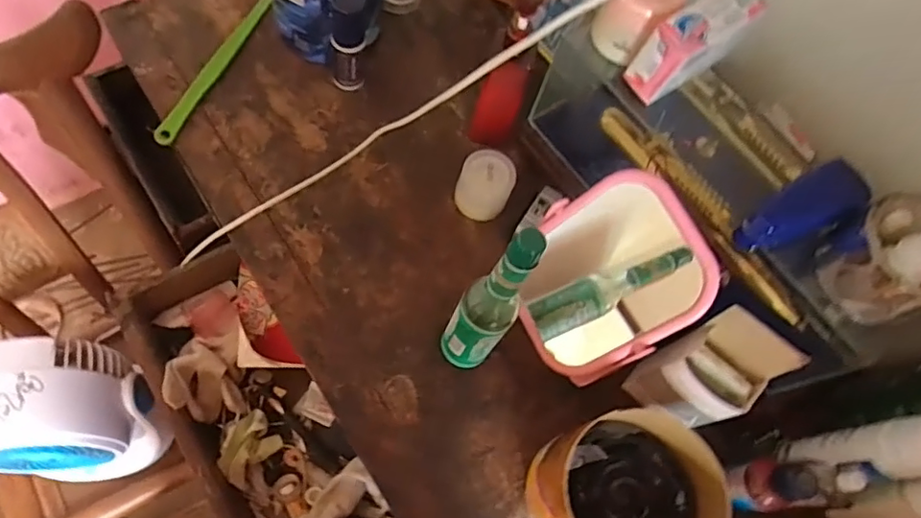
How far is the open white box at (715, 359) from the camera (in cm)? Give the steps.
Edge pixels: (640, 404), (768, 326)
True size ≈ 14.0 cm
Size in the image = √((768 - 640)² + (404 - 326)²) = 150 px
Focal length ≈ 560 px
Depth = focal length · true size / size in the image = 560 · 14.0 / 150 = 52.3 cm
